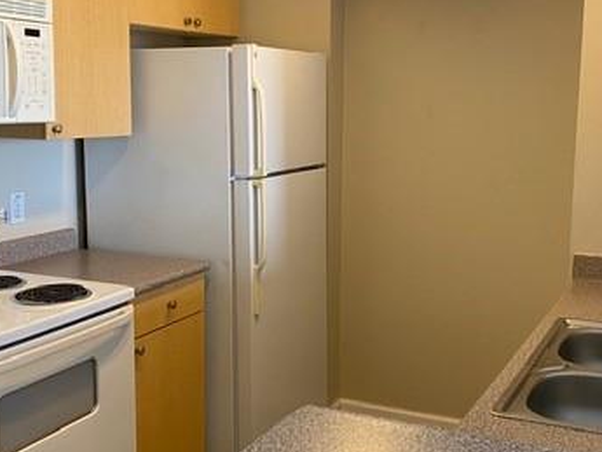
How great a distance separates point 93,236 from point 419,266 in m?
1.50

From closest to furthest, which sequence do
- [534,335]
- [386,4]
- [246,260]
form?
[534,335] → [246,260] → [386,4]

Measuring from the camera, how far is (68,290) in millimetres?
2630

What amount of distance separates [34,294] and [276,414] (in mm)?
1268

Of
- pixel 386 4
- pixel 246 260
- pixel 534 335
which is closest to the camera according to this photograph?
pixel 534 335

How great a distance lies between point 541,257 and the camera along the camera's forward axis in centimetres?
365

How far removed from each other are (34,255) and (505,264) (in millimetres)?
2017

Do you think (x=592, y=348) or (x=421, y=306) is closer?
(x=592, y=348)

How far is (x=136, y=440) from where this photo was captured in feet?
9.50

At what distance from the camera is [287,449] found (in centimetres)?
103

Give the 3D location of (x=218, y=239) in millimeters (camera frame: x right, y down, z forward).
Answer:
(-318, 54, 3216)

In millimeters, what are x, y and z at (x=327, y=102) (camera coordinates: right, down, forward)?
(119, -562, 3732)

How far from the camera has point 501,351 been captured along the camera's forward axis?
12.5ft

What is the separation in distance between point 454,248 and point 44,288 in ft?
6.32

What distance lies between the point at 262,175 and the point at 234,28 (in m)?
0.93

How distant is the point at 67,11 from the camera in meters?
2.79

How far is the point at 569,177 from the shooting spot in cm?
355

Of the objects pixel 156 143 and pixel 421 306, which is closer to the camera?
pixel 156 143

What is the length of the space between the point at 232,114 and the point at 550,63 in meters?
1.41

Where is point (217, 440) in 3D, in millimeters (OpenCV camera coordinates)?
(-338, 868, 3360)

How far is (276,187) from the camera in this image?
3.31 metres

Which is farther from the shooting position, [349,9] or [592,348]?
[349,9]

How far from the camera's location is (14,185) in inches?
120
